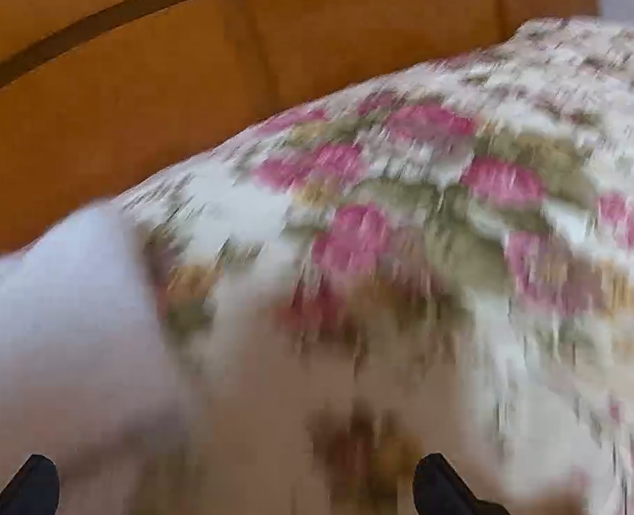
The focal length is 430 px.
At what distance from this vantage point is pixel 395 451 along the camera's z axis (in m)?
0.12

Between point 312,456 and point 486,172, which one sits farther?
point 486,172

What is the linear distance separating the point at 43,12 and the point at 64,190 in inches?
6.58

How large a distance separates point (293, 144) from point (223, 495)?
0.736 feet

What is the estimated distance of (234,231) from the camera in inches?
8.43

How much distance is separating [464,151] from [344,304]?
14.5cm

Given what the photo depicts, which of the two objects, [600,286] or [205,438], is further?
[600,286]

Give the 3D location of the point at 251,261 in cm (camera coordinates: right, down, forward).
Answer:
(-2.9, 0.2, 19.5)

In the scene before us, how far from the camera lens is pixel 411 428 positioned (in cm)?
12.6

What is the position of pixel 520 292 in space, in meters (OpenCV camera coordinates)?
(0.085, 0.011, 0.165)

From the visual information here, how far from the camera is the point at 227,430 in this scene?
0.13 meters

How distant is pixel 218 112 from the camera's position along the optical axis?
38.6 centimetres

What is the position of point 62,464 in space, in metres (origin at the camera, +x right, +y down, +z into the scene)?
(-0.092, 0.073, 0.122)

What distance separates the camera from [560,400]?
123mm

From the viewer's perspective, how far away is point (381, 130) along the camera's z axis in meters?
0.28

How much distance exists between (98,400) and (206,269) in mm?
79

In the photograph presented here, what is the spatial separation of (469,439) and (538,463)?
2.4cm

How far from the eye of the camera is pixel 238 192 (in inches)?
9.56

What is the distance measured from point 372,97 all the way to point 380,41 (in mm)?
160

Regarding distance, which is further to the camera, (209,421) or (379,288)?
(379,288)

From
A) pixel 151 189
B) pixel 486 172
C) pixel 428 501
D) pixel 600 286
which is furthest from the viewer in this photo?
pixel 151 189

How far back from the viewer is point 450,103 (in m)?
0.31

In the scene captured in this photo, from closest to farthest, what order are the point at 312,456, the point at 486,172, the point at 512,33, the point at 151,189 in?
the point at 312,456, the point at 486,172, the point at 151,189, the point at 512,33
